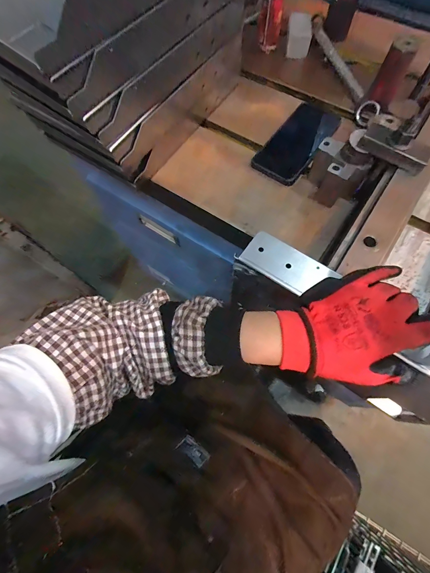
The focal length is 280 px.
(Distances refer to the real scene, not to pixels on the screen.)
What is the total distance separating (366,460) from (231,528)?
0.828 metres

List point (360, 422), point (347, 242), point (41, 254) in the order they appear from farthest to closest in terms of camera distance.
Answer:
point (360, 422), point (41, 254), point (347, 242)

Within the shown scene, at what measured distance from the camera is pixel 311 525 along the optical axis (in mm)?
438

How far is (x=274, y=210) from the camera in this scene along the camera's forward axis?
1.432ft

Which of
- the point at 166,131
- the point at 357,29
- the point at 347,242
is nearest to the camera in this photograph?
the point at 347,242

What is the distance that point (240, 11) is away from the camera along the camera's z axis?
16.33 inches

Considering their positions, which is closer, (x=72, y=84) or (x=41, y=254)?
(x=72, y=84)

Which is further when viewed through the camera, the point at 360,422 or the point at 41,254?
the point at 360,422

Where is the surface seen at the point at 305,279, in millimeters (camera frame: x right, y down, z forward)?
(97, -8, 296)

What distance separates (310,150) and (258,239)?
9.57 inches

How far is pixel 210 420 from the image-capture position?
0.465 metres

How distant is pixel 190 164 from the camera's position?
459 millimetres

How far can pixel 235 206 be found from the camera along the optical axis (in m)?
0.438

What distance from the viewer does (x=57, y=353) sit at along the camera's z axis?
22.9 cm

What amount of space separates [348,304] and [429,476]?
1.087 meters

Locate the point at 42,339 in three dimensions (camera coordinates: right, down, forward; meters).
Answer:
(-0.142, 0.044, 0.229)

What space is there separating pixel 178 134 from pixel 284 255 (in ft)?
0.991

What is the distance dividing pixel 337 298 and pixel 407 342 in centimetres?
6.4

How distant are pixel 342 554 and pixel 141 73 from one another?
0.883 metres

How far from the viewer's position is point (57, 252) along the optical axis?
1.124 metres

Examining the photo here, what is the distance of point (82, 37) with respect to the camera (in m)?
0.271

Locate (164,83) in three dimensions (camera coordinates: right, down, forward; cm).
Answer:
(-6.8, -27.5, 37.7)
